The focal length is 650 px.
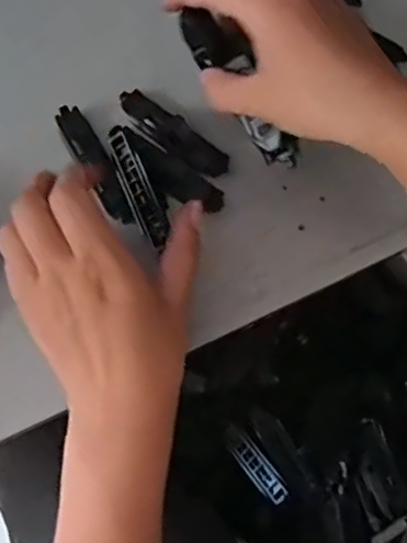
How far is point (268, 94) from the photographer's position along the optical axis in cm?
31.6

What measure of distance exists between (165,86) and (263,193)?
9.2 centimetres

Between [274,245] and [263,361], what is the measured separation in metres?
0.165

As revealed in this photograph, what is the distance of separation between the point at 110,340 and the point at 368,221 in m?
0.171

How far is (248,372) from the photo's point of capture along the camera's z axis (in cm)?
51.9

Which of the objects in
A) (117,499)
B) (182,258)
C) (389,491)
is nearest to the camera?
(117,499)

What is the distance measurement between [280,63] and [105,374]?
0.557 ft

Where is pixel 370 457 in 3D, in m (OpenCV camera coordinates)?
(0.126, 0.141, 0.523)

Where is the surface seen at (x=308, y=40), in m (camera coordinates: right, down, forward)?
(0.049, -0.107, 0.297)

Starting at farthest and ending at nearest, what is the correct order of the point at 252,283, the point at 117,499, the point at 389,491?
the point at 389,491 → the point at 252,283 → the point at 117,499

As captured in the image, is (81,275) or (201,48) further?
(201,48)

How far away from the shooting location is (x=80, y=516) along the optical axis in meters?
0.296

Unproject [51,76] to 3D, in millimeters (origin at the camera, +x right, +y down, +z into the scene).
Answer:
(-99, -127, 408)

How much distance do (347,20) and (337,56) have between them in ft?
0.118

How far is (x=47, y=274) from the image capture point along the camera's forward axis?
0.311 meters

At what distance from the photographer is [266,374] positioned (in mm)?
521

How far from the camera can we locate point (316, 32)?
29.9cm

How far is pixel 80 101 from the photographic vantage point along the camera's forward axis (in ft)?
1.305

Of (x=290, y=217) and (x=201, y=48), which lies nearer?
(x=201, y=48)

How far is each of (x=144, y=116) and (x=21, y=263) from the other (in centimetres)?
13.3

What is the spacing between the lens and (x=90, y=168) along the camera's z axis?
38.8cm

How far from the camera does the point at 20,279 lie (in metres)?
0.321

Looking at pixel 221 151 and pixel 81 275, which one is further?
pixel 221 151
